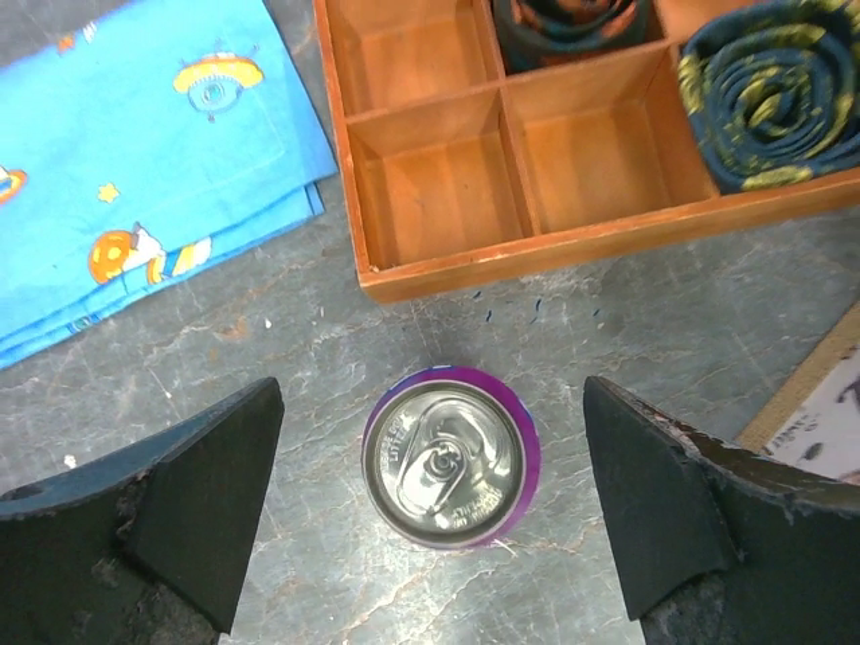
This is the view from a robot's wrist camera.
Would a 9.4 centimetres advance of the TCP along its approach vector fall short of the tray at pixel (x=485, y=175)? Yes.
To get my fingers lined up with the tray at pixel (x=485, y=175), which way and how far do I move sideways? Looks like 3.1 centimetres to the right.
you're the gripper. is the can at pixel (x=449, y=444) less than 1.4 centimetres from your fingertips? No.
